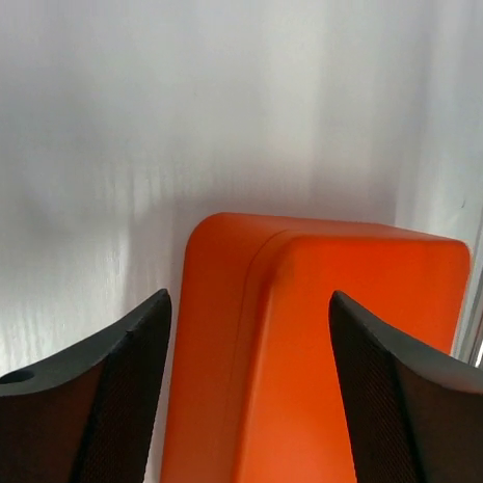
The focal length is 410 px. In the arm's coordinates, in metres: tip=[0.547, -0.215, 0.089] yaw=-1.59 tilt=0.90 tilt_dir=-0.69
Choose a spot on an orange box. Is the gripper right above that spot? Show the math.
Orange box: pixel (256, 430)
Where the gripper would land: (166, 266)
Gap right in the image ≈ 0.007 m
Gap up in the image ≈ -0.059 m
Image right, in the arm's axes = (cos(yaw), sin(yaw)) = (cos(-1.59), sin(-1.59)) = (-0.019, -1.000)
Image up, in the arm's axes = (-sin(yaw), cos(yaw)) = (1.000, -0.019)
Move = gap right × image right + gap up × image up = 0.007 × (-0.019, -1.000) + (-0.059) × (1.000, -0.019) = (-0.059, -0.006) m
Goal = tip + move = (0.547, -0.215) + (-0.059, -0.006) = (0.488, -0.221) m
Length of the move = √((-0.059)² + (-0.006)²) = 0.059 m
Lined up (within 0.02 m)? 0.059 ≥ 0.02, so no
